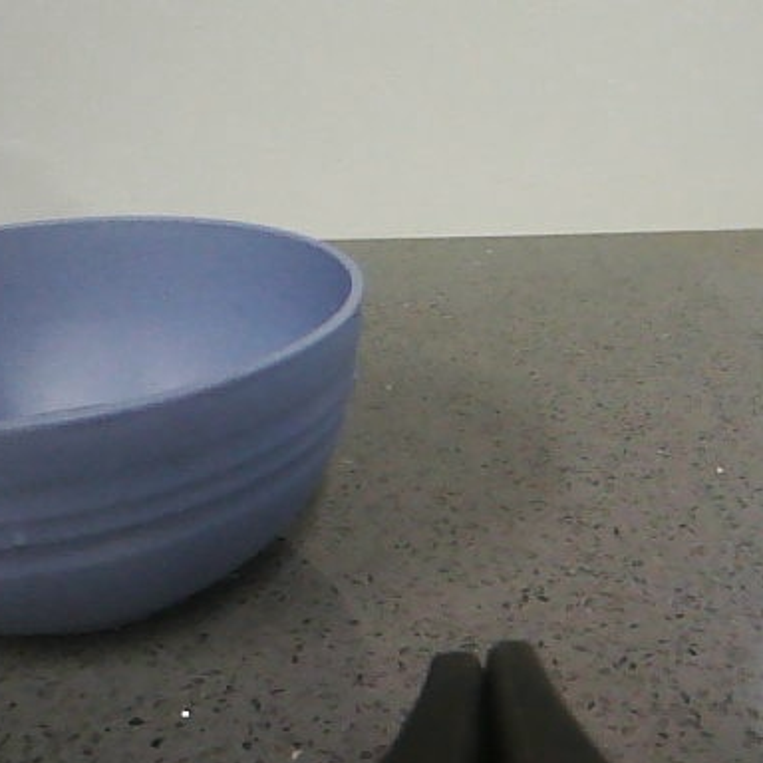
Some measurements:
(1) Left or right: where is the light-blue bowl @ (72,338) relative to the jaws?
1: right
2: left
Solution: 2
(2) fingertips to the light-blue bowl, forward component along the gripper's axis only?
1: 7.9 inches
2: 0.8 inches
3: 3.7 inches
4: 1.7 inches
Solution: 1
